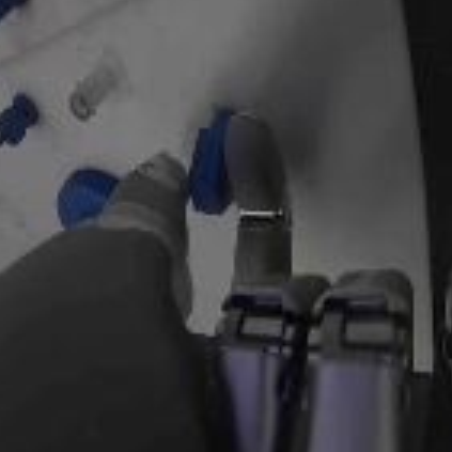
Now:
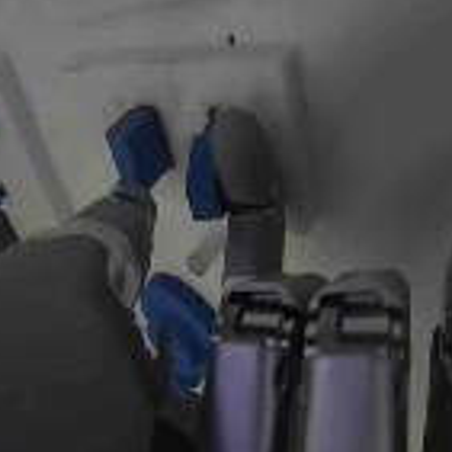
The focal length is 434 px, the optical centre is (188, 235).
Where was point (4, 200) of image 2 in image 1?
out of view
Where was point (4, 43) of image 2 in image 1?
out of view
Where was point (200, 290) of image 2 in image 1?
[111, 170]
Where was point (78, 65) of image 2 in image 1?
out of view
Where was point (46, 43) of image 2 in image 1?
out of view
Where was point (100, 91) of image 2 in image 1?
out of view
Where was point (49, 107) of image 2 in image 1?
out of view
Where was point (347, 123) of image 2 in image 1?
out of view
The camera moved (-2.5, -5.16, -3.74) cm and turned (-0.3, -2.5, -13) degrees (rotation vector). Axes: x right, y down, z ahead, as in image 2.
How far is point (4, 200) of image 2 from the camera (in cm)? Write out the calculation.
Match in image 1: out of view, so can't triangulate
Depth ≈ 32.3 cm
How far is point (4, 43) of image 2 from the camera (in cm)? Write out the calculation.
Match in image 1: out of view, so can't triangulate
Depth ≈ 22.1 cm
